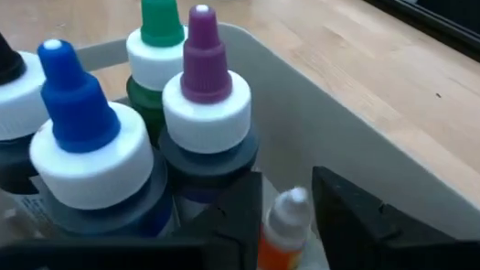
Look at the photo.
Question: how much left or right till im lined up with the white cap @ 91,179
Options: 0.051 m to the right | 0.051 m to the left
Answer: 0.051 m to the left

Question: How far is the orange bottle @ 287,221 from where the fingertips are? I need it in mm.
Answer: 16 mm

